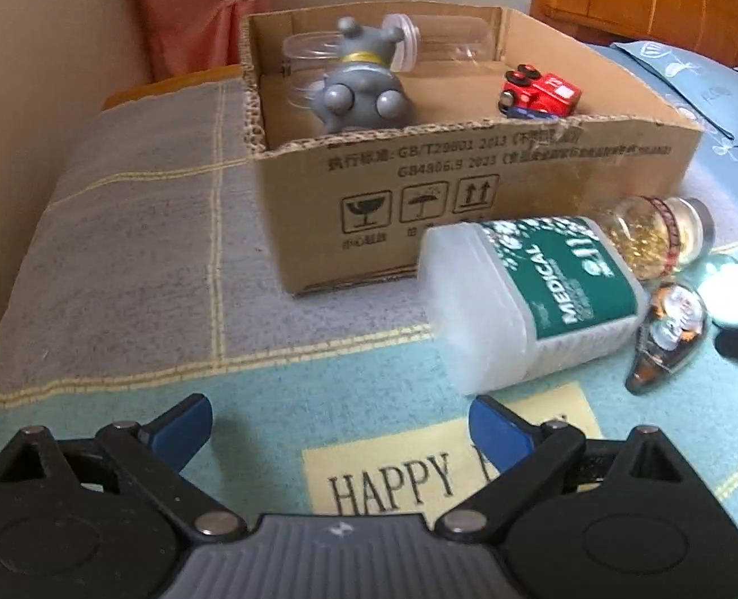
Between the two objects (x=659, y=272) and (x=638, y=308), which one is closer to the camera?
(x=638, y=308)

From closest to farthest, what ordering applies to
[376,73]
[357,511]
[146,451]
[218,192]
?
[146,451] < [357,511] < [376,73] < [218,192]

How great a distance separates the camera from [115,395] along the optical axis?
15.4cm

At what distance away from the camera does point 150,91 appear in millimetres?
341

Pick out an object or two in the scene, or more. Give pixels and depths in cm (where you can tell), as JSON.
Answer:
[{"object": "red toy car", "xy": [541, 91], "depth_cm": 24.5}, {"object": "cardboard box", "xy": [464, 192], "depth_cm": 16.7}, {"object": "white medical bottle", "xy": [532, 294], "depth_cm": 14.1}, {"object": "blanket", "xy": [131, 260], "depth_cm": 20.0}, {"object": "clear plastic jar", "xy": [436, 43]}, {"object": "grey figurine", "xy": [360, 93], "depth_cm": 20.7}]

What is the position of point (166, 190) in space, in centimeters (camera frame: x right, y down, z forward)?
(-12.6, -6.8, 23.6)

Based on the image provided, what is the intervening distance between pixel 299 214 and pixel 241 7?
0.66 metres

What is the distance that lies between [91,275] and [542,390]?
0.23 metres

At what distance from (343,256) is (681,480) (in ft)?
0.49

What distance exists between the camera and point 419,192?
6.35 inches

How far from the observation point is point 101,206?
22.5 centimetres

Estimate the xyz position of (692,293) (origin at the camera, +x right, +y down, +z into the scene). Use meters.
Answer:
(0.184, -0.004, 0.187)

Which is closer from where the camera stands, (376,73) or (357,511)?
(357,511)

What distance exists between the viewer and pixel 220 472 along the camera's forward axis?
0.14m

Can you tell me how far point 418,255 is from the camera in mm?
191

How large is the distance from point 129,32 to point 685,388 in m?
0.82

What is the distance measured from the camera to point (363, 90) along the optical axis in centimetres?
20.5

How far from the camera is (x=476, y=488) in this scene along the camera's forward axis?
140mm
